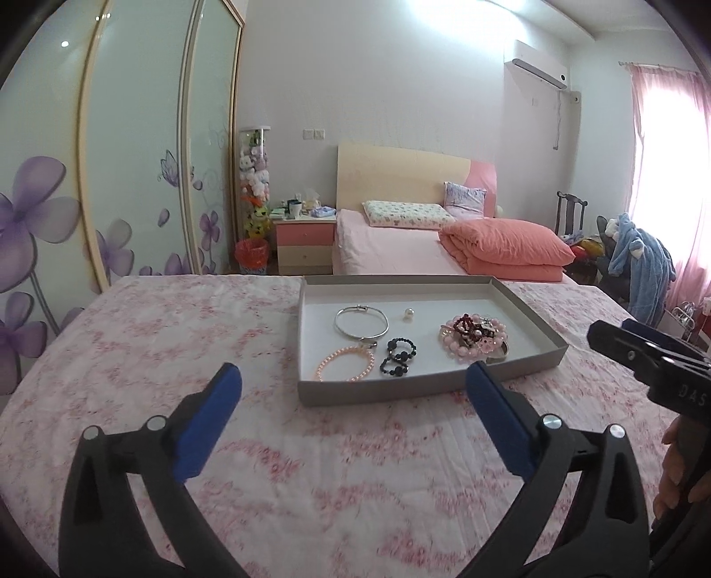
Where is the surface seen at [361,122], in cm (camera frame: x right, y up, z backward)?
(5.9, 137.8, -193.9)

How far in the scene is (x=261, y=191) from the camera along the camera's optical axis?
75.67 inches

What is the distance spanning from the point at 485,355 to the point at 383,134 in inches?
86.32

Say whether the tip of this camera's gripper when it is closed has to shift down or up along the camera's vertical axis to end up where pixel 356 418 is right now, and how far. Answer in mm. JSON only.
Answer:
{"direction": "down", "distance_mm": 78}

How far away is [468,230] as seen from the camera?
4.289 feet

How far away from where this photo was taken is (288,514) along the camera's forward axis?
138mm

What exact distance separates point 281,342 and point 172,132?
140.6 centimetres

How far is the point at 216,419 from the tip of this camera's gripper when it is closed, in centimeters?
7.2

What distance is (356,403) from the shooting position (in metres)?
0.23

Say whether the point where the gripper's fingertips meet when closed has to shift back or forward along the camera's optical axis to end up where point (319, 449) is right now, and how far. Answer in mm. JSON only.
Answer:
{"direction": "forward", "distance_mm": 61}

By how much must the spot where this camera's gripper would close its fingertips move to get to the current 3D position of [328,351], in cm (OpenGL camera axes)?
(-2.9, -3.3, -17.0)

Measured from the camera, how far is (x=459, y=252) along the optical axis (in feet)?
4.68

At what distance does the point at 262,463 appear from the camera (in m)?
0.17

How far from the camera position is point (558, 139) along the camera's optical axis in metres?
2.06

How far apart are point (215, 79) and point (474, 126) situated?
7.193ft

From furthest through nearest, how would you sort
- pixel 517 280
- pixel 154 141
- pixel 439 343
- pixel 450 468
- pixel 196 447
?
1. pixel 517 280
2. pixel 154 141
3. pixel 439 343
4. pixel 450 468
5. pixel 196 447

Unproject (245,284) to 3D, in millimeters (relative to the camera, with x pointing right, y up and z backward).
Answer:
(-182, 9, -429)

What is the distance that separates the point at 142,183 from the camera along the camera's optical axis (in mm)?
855

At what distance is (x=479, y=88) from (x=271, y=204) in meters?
2.21

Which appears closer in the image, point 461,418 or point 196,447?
point 196,447

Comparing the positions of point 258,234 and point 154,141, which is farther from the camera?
point 258,234

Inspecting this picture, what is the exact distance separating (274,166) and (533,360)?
225.9cm

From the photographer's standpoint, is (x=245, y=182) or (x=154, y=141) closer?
(x=154, y=141)

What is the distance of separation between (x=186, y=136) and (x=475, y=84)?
2.40m

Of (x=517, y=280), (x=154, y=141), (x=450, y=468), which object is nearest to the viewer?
(x=450, y=468)

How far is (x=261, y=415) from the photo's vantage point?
0.22 meters

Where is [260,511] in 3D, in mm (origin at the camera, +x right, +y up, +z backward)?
(-66, -156, -136)
